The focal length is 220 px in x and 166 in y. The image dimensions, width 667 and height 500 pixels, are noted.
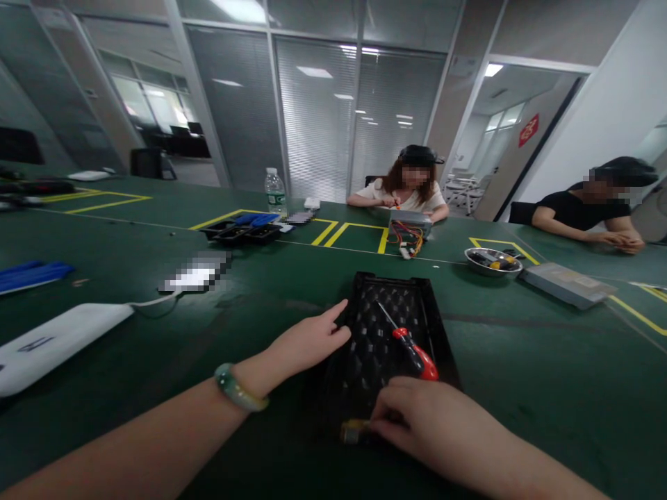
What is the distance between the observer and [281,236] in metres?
0.79

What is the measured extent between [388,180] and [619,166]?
115.7 centimetres

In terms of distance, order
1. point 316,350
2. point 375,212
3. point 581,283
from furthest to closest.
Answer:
1. point 375,212
2. point 581,283
3. point 316,350

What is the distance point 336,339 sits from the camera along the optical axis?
0.31 metres

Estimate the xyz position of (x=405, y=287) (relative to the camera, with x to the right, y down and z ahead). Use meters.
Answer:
(0.175, 0.118, 0.492)

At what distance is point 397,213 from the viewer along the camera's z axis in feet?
2.75

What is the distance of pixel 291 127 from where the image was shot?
10.272 ft

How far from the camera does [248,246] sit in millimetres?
726

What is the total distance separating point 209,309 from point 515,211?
183.7 cm

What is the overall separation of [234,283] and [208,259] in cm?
14.6

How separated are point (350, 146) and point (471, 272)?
9.709 feet

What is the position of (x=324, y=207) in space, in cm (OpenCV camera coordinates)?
(-3.8, -32.9, 132.7)

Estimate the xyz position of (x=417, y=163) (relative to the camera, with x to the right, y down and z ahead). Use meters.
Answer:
(0.394, -0.536, 0.963)

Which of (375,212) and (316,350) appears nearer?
(316,350)

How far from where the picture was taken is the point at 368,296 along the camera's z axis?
47.2cm

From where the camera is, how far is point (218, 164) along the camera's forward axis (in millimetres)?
4327

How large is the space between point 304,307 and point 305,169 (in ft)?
11.87

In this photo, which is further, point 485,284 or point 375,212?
point 375,212

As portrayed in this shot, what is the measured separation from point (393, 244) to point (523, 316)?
0.46m

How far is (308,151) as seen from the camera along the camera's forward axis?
3414mm

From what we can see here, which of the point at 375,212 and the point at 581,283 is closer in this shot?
the point at 581,283

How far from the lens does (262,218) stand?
0.81m

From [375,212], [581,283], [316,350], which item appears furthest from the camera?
[375,212]
